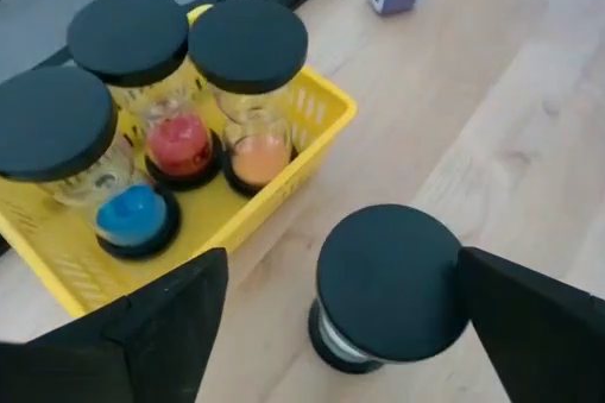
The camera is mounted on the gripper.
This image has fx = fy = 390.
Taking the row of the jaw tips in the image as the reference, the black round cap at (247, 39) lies above it.
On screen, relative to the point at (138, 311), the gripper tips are higher.
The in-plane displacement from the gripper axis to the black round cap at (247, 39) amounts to 3.2 centimeters left and 6.0 centimeters up.
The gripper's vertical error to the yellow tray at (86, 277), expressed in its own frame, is 3.9 centimeters down.
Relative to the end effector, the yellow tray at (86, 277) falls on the left.
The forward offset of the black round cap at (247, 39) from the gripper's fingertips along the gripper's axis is 6.0 centimeters.
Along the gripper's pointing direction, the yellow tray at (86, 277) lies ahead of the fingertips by 5.2 centimeters.
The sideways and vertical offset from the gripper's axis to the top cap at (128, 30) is 7.8 centimeters left and 6.4 centimeters up.
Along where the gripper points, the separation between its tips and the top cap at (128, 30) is 6.3 centimeters.
